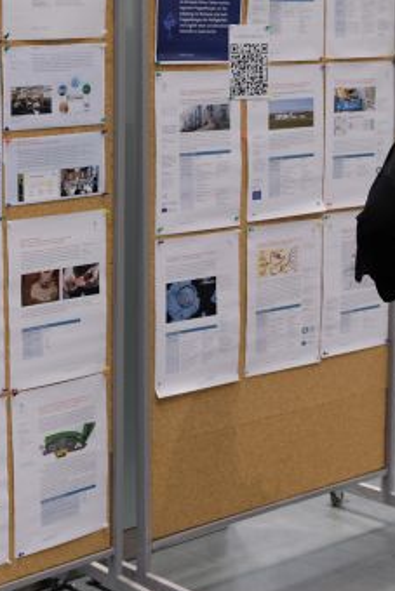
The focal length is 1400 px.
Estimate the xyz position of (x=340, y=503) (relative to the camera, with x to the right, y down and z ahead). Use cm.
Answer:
(46, 67, 452)

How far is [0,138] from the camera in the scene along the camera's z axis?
317 cm

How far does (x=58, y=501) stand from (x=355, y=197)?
125 cm

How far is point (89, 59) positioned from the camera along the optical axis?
3.31 meters

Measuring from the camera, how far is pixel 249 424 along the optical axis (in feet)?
12.7

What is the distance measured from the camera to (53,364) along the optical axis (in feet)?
11.2

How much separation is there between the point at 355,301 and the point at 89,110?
1155mm

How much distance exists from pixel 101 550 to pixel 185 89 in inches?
47.4

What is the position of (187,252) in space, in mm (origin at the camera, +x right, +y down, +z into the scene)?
(-27, -110, 3625)

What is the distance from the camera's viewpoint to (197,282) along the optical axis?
12.0 feet

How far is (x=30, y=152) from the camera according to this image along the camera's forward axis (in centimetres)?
324

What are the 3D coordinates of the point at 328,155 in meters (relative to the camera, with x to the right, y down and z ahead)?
(0.37, -0.39, 3.93)

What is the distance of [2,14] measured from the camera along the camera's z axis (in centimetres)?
312

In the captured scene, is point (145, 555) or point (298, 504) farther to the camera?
point (298, 504)

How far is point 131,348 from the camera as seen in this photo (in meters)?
3.70

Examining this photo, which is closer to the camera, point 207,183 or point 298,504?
point 207,183

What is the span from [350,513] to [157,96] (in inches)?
65.3

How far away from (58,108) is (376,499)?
6.03ft

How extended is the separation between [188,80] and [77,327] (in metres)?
0.68

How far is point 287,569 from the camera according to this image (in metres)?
4.01
